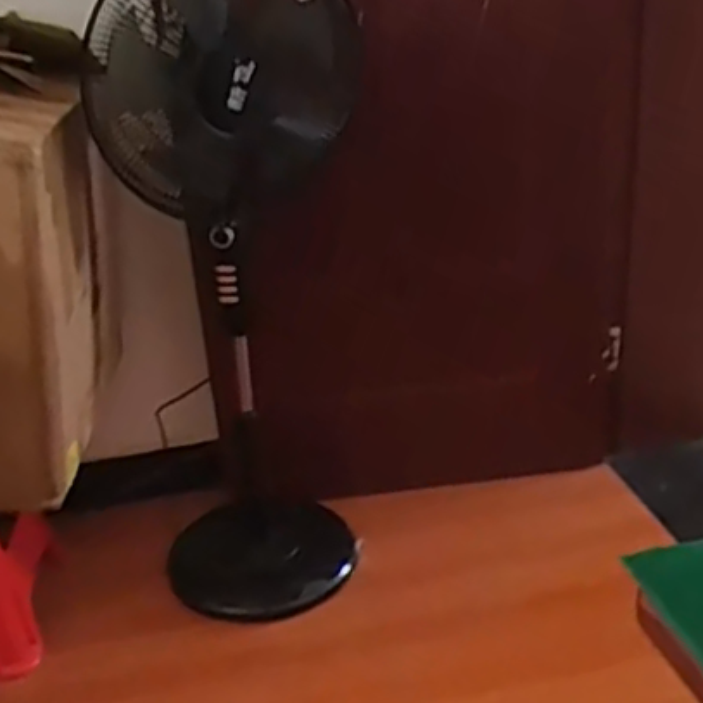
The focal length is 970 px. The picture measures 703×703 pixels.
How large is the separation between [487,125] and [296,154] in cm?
44.6

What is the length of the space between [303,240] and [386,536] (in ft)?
2.00

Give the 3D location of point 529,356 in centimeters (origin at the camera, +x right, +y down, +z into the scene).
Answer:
(34.0, 1.1, 187.2)

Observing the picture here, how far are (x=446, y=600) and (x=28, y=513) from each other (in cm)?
74.1

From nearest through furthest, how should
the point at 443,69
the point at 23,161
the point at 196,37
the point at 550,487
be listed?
1. the point at 23,161
2. the point at 196,37
3. the point at 443,69
4. the point at 550,487

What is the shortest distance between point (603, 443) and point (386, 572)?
0.54 metres

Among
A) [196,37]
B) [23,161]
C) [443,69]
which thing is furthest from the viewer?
[443,69]

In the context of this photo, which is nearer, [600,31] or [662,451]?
[600,31]

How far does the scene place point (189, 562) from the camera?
1.74m

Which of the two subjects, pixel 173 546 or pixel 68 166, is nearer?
pixel 68 166

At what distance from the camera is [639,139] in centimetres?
175.3

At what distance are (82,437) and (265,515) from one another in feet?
1.66

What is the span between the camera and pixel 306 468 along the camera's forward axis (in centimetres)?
179.3

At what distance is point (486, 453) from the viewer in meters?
1.93

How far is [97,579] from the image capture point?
1.68 m

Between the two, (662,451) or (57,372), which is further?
(662,451)

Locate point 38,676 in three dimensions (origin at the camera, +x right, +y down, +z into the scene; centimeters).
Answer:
(-51.4, 53.5, 155.0)

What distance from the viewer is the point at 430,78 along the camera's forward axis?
161.7cm

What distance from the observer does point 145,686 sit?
1553mm

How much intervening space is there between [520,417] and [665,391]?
308mm

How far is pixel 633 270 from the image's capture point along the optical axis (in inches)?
73.14

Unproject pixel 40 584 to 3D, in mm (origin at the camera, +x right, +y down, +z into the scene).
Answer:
(-539, 404, 1637)

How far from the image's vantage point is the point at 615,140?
68.85 inches
